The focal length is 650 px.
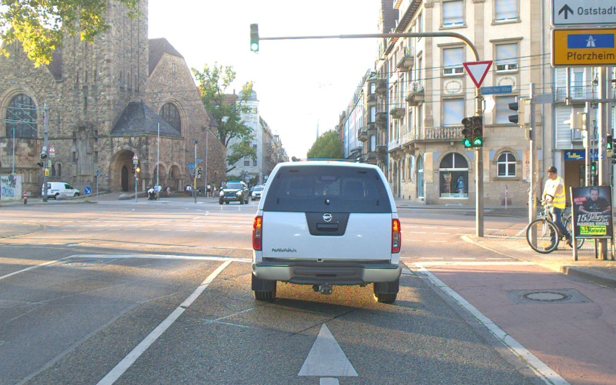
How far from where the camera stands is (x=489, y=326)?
23.0ft

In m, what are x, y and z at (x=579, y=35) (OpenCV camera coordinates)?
(4.71, -2.60, 11.06)

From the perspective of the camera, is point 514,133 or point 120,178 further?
point 120,178

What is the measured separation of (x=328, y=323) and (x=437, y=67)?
43.9 m

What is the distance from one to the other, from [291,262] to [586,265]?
5366 millimetres

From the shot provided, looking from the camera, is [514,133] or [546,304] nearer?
[546,304]

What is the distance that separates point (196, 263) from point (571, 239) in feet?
25.1

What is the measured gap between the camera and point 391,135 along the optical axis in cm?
7067

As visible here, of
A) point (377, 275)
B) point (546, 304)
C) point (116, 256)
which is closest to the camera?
point (377, 275)

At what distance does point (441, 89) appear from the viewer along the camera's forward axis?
4873cm

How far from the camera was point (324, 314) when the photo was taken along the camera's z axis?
7.58 meters

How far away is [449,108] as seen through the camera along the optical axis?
48.7m

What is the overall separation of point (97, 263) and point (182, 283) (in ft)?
10.8

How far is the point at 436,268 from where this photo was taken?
11525 millimetres

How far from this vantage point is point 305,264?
7.39 m

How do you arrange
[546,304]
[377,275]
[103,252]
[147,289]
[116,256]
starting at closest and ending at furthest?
1. [377,275]
2. [546,304]
3. [147,289]
4. [116,256]
5. [103,252]

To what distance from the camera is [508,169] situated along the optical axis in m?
51.8

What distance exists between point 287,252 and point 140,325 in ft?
5.67

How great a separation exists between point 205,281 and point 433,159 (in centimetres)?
4094

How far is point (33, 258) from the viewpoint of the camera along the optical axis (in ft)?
45.9

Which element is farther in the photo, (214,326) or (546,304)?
(546,304)

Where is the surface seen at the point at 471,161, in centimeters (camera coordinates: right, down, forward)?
(1215, -215, 4778)

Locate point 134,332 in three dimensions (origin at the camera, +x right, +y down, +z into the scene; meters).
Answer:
(-1.76, 1.36, 6.72)
